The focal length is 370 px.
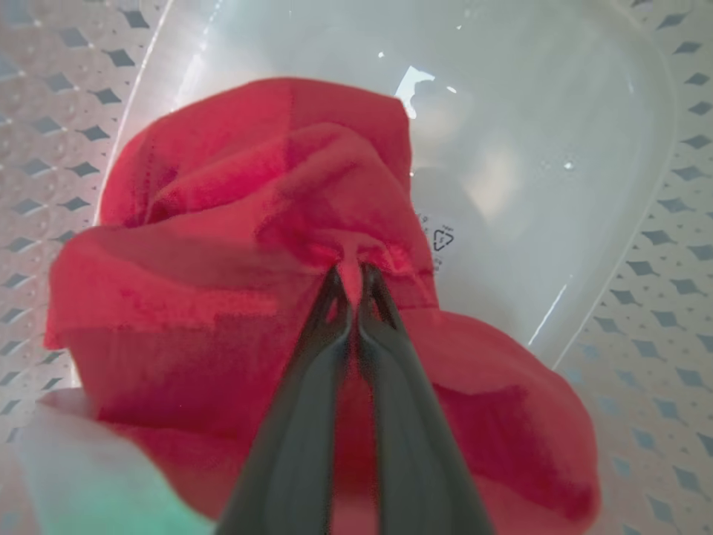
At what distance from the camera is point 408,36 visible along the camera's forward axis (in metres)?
0.139

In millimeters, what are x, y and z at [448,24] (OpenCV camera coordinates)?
(36, -95, 140)

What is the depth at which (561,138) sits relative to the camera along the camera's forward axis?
155 mm

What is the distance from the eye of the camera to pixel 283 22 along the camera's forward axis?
0.441 feet

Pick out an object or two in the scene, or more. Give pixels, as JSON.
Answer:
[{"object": "red clothing", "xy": [226, 245]}]

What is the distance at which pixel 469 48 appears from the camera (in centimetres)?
14.3

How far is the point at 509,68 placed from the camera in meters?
0.146

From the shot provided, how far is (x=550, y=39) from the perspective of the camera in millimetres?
142

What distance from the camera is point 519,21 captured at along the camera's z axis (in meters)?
0.140

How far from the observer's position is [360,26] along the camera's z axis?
5.35 inches
